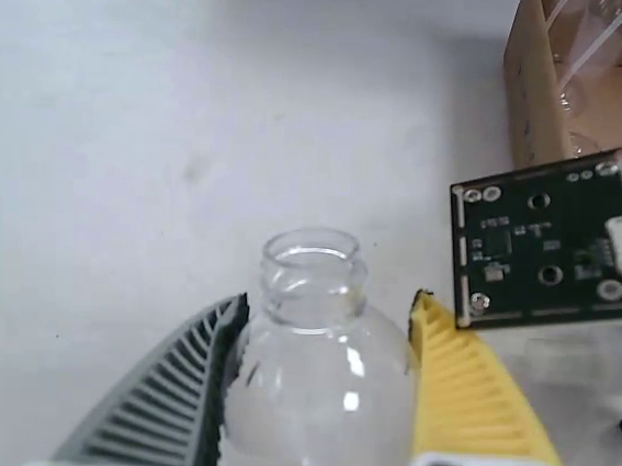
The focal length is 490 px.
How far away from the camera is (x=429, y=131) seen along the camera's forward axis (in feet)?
0.93

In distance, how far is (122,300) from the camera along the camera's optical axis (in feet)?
0.76

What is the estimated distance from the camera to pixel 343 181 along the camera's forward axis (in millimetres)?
264

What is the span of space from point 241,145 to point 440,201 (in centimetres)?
11.5

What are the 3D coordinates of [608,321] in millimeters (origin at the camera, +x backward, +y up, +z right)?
(-103, -18, 61)

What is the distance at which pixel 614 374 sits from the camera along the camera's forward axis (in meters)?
0.20

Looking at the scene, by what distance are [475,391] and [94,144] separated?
0.27m

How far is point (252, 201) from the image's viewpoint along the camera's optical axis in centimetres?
25.8

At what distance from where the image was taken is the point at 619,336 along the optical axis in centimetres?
20.7

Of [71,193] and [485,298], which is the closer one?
[485,298]

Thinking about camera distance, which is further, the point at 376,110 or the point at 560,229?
the point at 376,110

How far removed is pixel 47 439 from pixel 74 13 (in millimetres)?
320

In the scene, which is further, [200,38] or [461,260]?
[200,38]

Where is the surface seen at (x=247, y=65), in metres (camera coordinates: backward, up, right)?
(-0.328, 0.111, -0.042)

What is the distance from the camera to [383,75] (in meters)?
0.32

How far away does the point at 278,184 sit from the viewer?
10.40 inches

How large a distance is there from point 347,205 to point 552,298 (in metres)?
0.15
